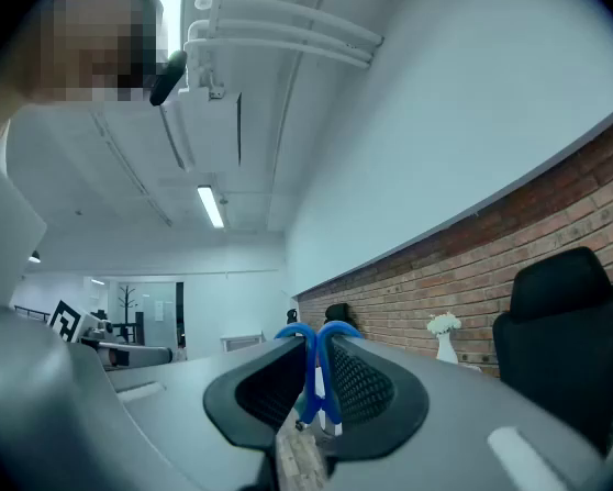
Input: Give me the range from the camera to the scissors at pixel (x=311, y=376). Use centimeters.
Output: 9.4
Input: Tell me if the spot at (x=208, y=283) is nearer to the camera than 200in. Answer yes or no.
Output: Yes.
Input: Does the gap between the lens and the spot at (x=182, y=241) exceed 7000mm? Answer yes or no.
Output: No.
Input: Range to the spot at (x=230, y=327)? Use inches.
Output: 127.9
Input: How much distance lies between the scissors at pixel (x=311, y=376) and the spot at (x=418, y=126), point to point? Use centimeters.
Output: 102.9
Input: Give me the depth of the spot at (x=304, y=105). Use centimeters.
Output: 152.1
